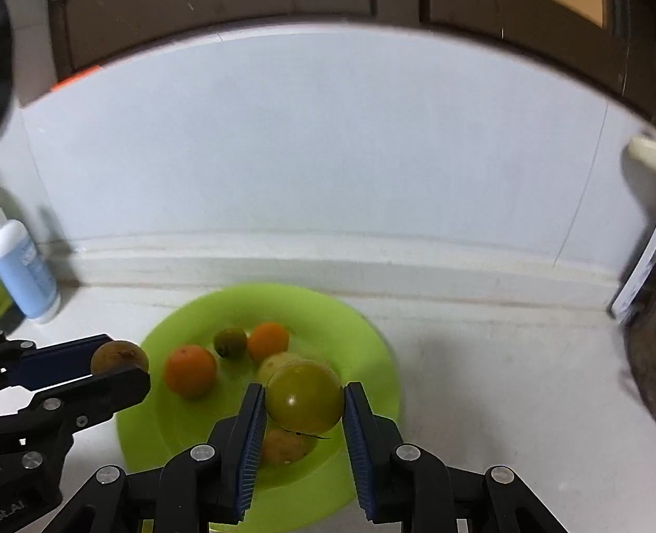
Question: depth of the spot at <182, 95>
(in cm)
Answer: 22.2 cm.

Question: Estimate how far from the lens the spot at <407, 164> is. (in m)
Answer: 0.258 m.

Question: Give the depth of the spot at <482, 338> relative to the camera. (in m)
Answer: 0.288 m.

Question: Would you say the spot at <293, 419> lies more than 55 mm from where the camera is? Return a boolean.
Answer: True

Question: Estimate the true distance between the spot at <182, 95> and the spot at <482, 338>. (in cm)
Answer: 35.1 cm.

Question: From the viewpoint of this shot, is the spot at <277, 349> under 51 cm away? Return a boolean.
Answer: True

